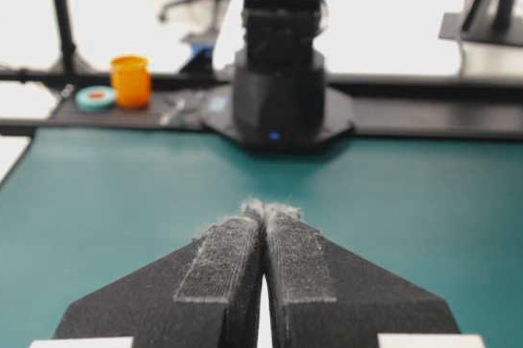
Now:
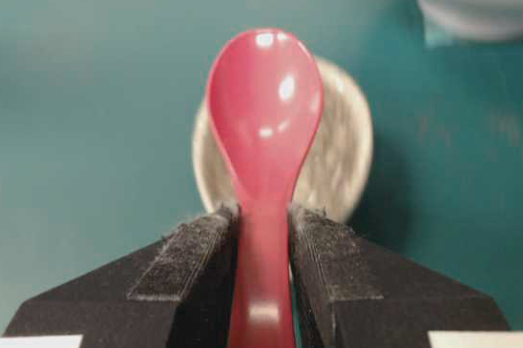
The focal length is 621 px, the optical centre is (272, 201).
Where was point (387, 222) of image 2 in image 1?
out of view
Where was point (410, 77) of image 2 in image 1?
out of view
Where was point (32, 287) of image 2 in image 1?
out of view
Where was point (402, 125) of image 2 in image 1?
out of view
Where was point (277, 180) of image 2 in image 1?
out of view
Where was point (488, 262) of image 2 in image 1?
out of view
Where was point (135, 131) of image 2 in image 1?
out of view
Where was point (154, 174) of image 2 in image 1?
out of view
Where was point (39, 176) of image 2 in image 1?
out of view
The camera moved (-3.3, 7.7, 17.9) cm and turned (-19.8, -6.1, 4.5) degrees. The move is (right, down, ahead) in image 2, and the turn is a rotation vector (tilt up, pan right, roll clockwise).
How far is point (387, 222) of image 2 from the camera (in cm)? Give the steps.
In image 1: out of view, so can't triangulate
Depth: about 22.4 cm
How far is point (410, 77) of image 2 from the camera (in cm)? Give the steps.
In image 1: out of view, so can't triangulate
Depth: about 26.5 cm
